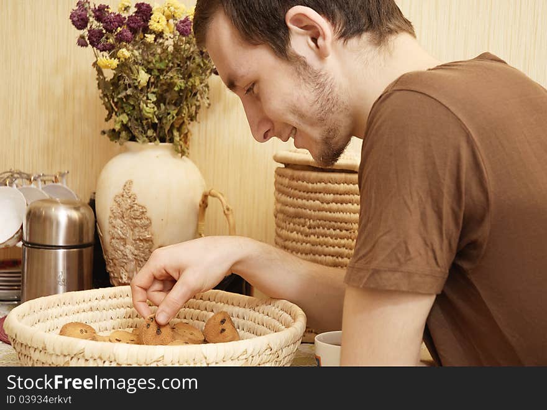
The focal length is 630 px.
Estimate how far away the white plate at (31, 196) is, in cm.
151.4
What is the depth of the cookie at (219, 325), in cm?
93.0
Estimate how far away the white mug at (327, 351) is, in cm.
87.5
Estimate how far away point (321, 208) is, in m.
1.24
